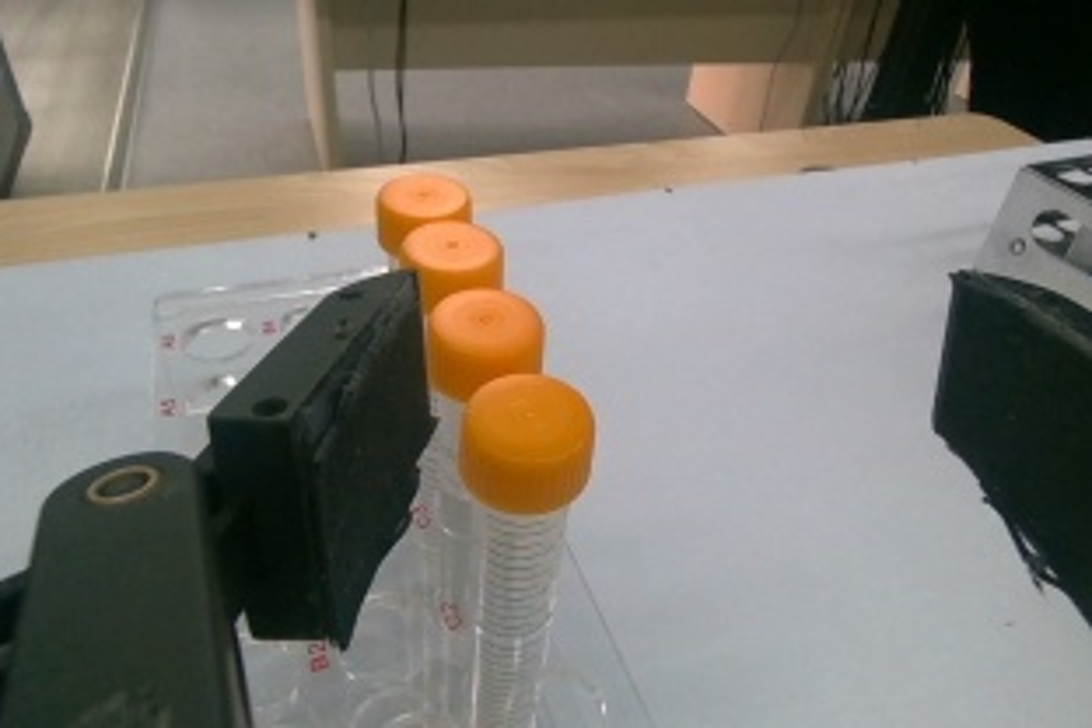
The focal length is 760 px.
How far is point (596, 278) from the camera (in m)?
0.37
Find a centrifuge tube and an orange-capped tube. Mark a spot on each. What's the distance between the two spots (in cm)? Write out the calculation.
Centrifuge tube: at (530, 421), depth ~ 11.7 cm
Orange-capped tube: at (421, 197), depth ~ 16.7 cm
Offset in the image plane ~ 5.1 cm
Depth offset = 16.7 - 11.7 = 5.0 cm
Distance = sqrt(offset in the image plane**2 + depth offset**2) = sqrt(5.1**2 + 5.0**2) = 7.1 cm
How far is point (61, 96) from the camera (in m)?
2.00
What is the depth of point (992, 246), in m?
0.38
